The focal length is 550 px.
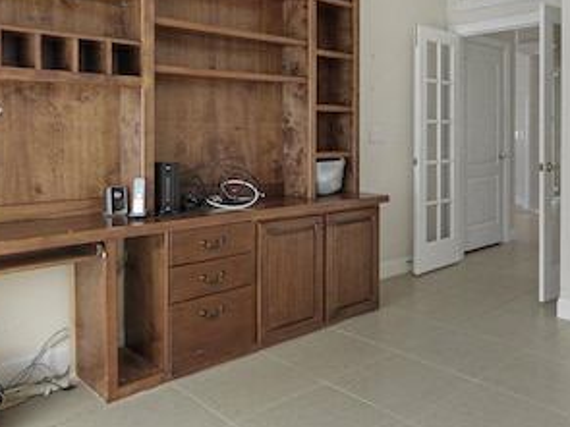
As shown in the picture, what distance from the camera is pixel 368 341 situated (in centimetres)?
352

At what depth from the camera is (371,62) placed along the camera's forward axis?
4455mm

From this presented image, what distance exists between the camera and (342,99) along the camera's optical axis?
402 cm

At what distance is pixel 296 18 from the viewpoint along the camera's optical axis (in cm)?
369

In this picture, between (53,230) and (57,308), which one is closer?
(53,230)

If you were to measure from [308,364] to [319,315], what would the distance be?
0.50m

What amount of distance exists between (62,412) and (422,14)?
4.00 metres

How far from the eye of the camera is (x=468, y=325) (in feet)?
12.1

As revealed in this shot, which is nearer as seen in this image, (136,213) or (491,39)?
(136,213)

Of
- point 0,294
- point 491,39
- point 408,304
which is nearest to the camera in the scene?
point 0,294

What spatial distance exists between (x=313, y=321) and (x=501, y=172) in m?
3.59

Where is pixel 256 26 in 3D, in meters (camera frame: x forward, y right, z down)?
(3.74, -0.19, -1.32)

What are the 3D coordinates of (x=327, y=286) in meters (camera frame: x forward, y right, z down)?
(3.69, 0.31, 0.46)

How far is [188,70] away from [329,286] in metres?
1.64

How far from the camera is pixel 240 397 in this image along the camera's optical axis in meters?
2.93

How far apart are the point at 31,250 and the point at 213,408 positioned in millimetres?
1098

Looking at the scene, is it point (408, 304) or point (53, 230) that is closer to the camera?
point (53, 230)

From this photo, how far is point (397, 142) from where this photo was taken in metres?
4.76

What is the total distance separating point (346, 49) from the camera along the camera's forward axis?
391cm

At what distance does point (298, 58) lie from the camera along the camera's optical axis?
3726 millimetres

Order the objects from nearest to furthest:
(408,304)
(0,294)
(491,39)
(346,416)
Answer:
(346,416), (0,294), (408,304), (491,39)

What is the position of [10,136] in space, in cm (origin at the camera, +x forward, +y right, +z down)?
(302, -136, -42)

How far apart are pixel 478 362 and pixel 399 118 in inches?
91.7
